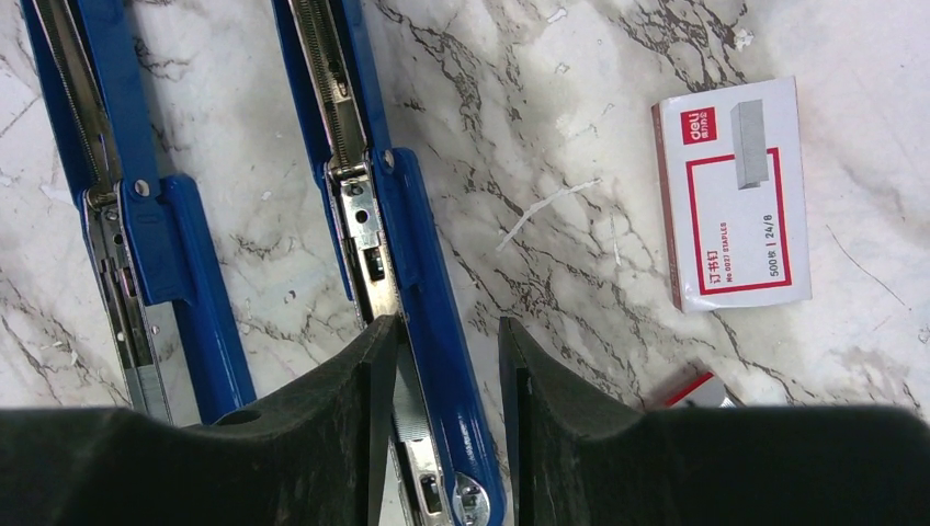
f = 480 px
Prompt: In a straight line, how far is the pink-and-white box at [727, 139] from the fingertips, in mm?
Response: ~103mm.

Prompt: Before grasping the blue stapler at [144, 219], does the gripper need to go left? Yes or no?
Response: Yes.

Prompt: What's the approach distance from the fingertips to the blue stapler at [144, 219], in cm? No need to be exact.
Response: ~4cm.

